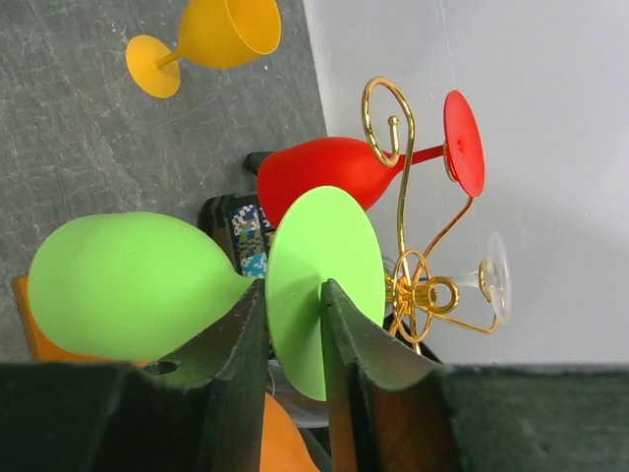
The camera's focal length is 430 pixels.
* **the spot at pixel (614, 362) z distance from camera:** 0.643m
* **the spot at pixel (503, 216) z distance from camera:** 0.698m
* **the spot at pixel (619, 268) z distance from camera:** 0.624m
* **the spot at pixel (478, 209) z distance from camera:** 0.718m
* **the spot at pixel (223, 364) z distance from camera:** 0.075m
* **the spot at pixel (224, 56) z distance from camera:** 0.413m
